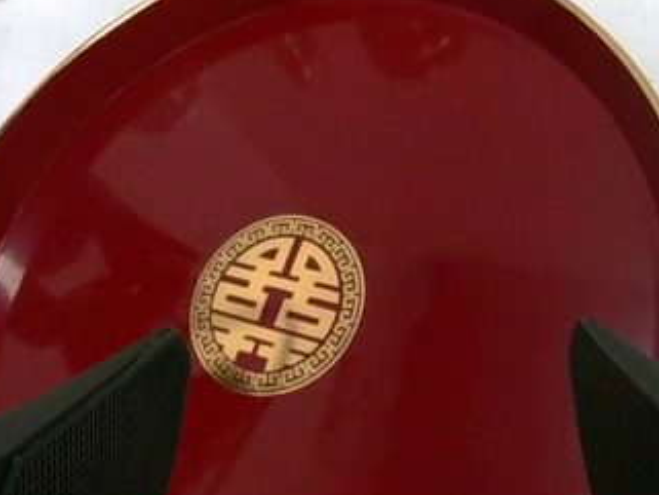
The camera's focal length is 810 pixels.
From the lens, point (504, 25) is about 12 in away.
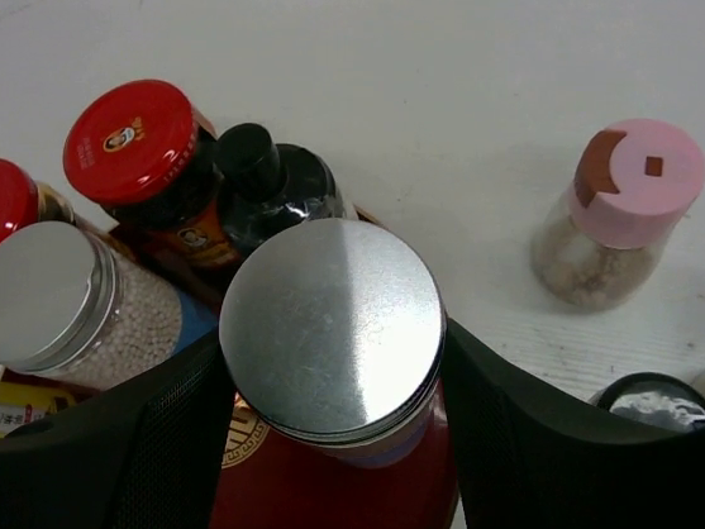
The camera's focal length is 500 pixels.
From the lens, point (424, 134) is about 14 in away.
